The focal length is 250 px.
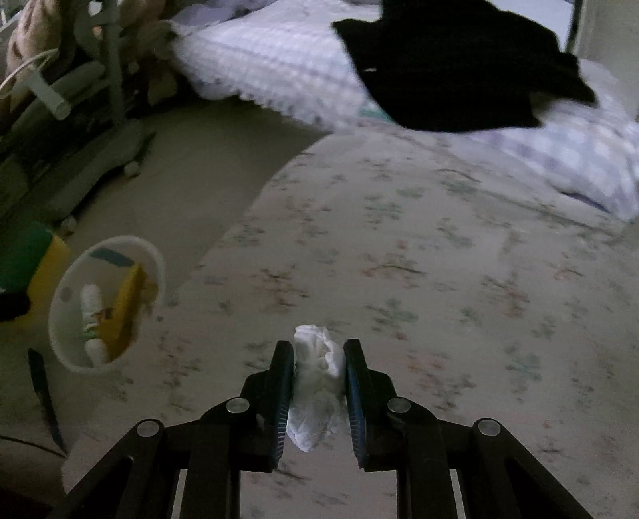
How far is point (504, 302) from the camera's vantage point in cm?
19.4

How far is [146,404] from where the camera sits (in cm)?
17.3

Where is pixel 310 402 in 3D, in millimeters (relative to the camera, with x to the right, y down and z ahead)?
(-2, 54, 96)

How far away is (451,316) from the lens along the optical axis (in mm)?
194

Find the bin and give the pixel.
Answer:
[108,304]

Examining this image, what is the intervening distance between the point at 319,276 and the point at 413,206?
12.1 cm

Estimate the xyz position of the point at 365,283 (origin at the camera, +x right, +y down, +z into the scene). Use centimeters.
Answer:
(4.0, 1.4, 21.6)

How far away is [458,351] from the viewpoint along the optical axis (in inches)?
7.00

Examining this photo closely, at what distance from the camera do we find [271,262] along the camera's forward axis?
23.3cm

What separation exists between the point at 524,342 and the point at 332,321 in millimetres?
171

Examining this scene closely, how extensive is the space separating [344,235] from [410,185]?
0.098 m

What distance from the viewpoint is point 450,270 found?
0.709ft

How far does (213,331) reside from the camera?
0.205 meters

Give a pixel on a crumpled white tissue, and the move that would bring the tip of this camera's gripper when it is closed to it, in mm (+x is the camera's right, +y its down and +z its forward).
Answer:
(318,383), offset (0, 10, -30)

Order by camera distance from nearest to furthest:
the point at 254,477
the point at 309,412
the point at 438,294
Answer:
the point at 309,412, the point at 254,477, the point at 438,294

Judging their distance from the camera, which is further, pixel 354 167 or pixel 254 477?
pixel 354 167

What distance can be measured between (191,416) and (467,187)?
0.346m

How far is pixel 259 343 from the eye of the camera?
197 millimetres

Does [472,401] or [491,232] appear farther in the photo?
[491,232]
